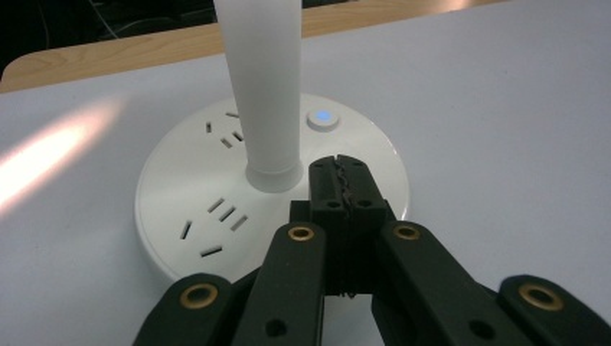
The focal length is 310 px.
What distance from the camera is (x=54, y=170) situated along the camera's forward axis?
171mm

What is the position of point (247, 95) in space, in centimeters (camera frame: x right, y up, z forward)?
(-1.8, 2.4, 9.5)

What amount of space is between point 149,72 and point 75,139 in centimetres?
7.3

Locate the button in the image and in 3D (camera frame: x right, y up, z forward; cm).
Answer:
(322, 117), at (0.8, 2.7, 15.4)

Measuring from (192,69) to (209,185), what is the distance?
0.139 meters

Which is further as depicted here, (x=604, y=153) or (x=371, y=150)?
(x=604, y=153)

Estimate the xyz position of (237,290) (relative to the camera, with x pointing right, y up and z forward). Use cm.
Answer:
(-1.4, -2.3, 6.1)

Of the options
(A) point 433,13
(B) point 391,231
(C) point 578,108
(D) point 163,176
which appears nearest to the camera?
(B) point 391,231

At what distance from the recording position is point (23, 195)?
0.161 meters

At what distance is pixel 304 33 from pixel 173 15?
155.8 centimetres

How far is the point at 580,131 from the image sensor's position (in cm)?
19.9

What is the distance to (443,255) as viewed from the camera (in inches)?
2.51

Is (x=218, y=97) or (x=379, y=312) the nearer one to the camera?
(x=379, y=312)

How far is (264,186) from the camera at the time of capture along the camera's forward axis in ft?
0.416

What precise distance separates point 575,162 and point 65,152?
0.298 metres

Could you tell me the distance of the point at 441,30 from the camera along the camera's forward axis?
0.913 ft

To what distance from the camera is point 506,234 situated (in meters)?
0.151

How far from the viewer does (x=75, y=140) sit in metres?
0.186
